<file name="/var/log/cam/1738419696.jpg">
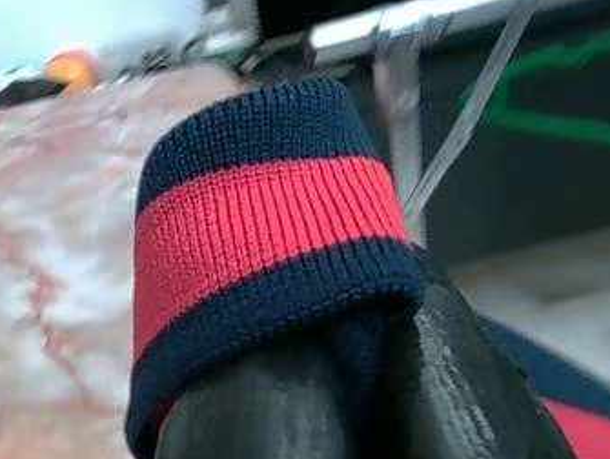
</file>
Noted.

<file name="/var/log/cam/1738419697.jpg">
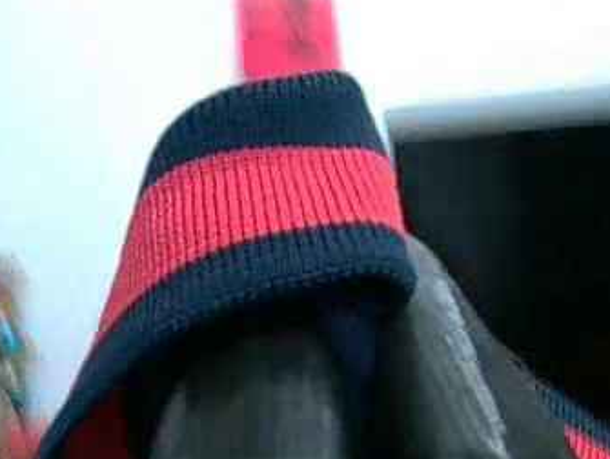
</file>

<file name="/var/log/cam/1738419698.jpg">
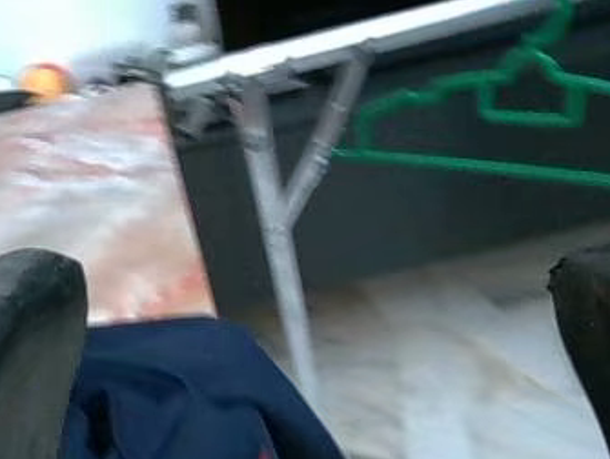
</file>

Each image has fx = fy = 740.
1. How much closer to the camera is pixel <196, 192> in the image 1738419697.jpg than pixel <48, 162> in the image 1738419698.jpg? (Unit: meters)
0.593 m.
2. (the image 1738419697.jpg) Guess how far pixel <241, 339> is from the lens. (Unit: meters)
0.060 m.
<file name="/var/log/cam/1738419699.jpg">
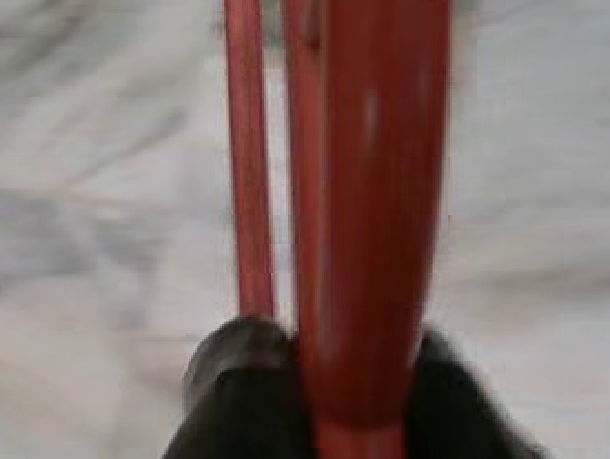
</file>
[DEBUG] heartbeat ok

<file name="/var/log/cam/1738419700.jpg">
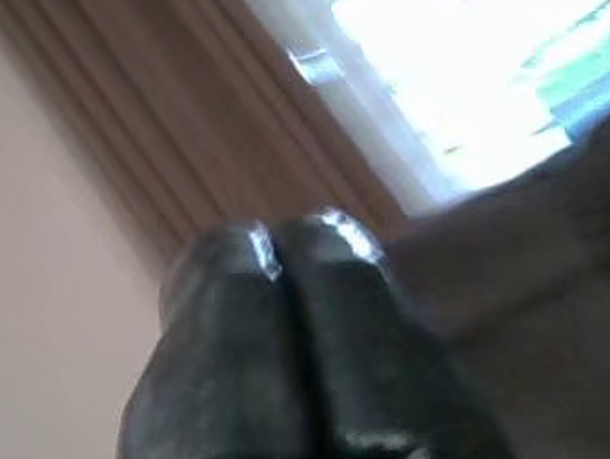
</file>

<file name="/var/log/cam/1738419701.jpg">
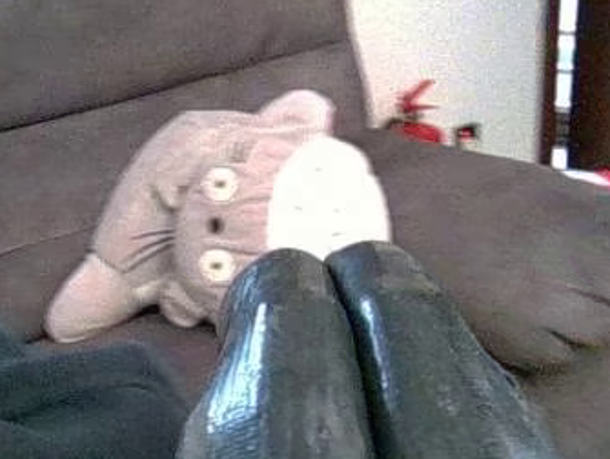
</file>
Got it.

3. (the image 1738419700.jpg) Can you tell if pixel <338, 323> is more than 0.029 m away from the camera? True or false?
True.
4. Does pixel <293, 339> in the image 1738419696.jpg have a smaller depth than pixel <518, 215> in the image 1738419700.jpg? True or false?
True.
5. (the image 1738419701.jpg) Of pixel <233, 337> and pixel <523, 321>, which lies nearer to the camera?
Pixel <233, 337>.
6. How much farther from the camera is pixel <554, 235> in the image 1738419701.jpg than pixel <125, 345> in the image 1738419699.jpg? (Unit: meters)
0.160 m.
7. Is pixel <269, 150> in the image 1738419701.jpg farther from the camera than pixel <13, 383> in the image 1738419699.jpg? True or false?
True.
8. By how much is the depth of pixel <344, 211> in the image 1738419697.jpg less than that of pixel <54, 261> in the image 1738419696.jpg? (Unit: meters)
0.398 m.
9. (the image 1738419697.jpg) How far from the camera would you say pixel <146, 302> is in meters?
0.062 m.
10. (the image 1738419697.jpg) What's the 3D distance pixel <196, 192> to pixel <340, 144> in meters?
0.015 m.
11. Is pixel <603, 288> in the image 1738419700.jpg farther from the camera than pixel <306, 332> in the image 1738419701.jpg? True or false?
True.
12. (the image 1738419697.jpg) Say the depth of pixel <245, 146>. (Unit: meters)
0.071 m.
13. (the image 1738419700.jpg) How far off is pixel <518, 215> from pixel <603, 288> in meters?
0.124 m.
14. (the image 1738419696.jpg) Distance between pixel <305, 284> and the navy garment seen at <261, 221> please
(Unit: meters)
0.008 m.
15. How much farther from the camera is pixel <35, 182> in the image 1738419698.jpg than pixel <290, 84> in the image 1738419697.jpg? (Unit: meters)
0.543 m.
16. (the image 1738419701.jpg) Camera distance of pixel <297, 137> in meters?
0.927 m.
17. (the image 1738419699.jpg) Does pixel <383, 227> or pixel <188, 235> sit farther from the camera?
Pixel <188, 235>.
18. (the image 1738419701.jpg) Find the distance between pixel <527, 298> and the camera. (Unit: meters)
0.881 m.
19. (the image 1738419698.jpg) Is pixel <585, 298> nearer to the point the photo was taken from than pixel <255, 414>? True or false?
True.
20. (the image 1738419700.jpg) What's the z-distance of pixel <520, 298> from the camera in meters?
0.864 m.
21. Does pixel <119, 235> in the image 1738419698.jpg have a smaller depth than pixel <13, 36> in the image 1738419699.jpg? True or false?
True.
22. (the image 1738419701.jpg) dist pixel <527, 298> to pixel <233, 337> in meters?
0.852 m.
